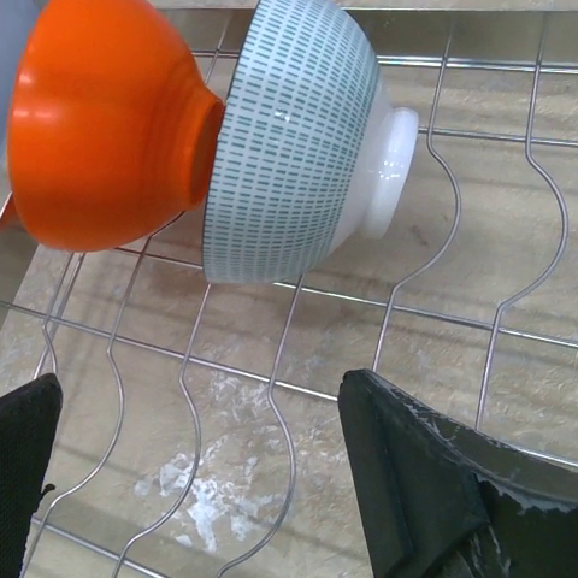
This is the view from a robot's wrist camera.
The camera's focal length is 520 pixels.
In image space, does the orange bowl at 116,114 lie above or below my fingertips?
Above.
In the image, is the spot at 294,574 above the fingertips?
No.
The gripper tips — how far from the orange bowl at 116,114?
0.098 m.
